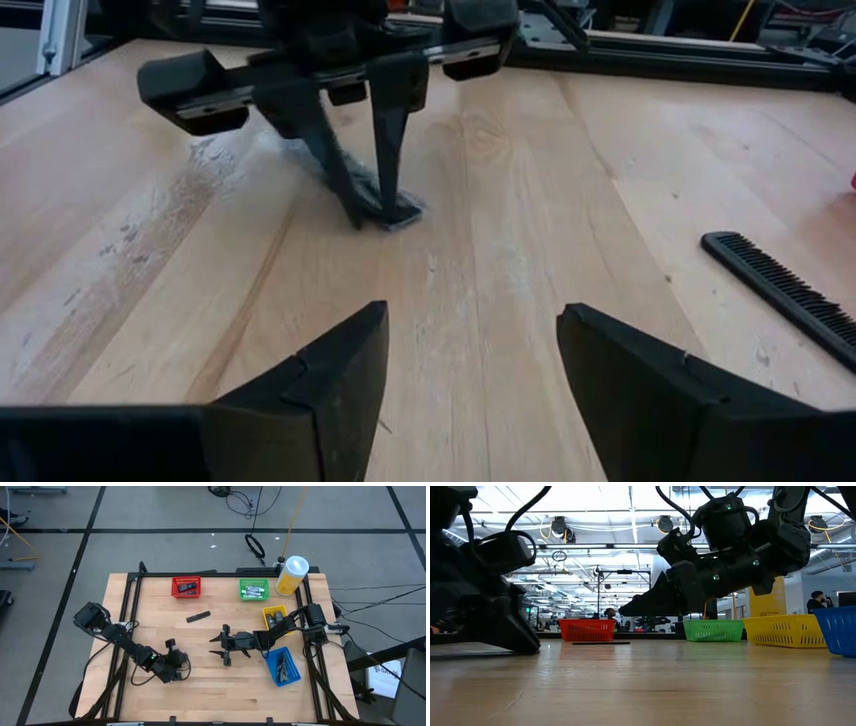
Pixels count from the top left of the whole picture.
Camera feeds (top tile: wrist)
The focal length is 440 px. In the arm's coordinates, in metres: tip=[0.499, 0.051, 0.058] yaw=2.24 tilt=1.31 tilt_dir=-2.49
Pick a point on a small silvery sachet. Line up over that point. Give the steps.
Small silvery sachet: at (400, 211)
Spot straight below the gripper: (456, 444)
Gap right in the picture ~ -0.026 m
Gap up in the picture ~ 0.125 m
Picture right, in the arm's axes = (cos(yaw), sin(yaw)) = (cos(2.24), sin(2.24)) = (-0.620, 0.784)
Picture up, in the arm's axes = (-sin(yaw), cos(yaw)) = (-0.784, -0.620)
Move = gap right * picture right + gap up * picture up = -0.026 * (-0.620, 0.784) + 0.125 * (-0.784, -0.620) = (-0.082, -0.098) m
New position = tip + move = (0.499, 0.051) + (-0.082, -0.098) = (0.417, -0.047) m
Length of the move = sqrt((-0.082)**2 + (-0.098)**2) = 0.128 m
Lined up to begin with (within 0.02 m)? 0.128 >= 0.02, so no
